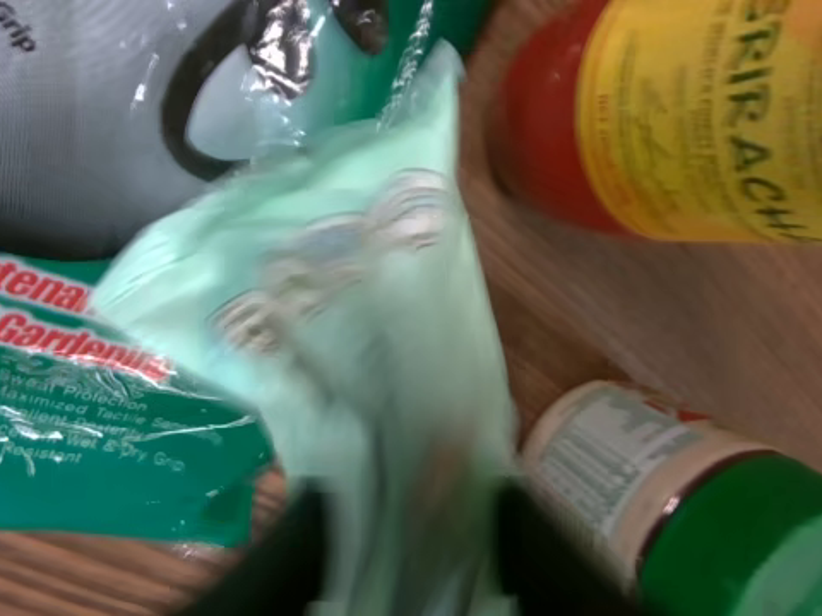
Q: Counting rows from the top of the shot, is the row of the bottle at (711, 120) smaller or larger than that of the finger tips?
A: smaller
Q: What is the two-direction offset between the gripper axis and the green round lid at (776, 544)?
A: right: 0.078 m, down: 0.026 m
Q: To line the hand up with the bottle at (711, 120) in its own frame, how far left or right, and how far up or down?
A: right: 0.050 m, up: 0.060 m
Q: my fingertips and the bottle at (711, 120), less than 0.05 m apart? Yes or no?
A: no
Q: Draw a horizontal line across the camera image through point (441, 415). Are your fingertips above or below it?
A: below
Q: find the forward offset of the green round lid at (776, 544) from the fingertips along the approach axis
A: 0.014 m
